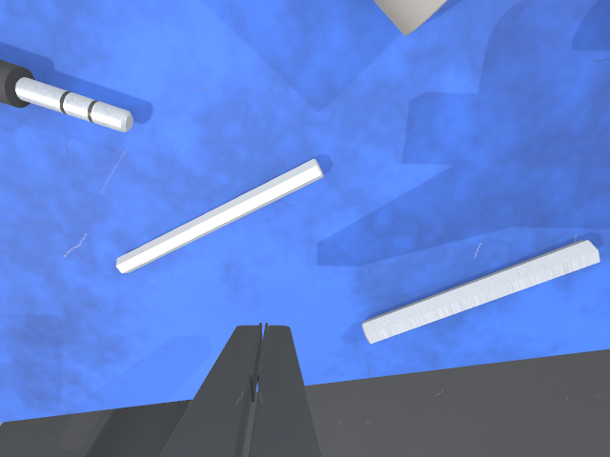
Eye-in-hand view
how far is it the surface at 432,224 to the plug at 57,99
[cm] 11.9 cm.
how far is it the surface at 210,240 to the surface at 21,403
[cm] 12.7 cm.
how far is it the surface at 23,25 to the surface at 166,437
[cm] 31.2 cm.
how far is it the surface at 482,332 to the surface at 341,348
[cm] 5.6 cm.
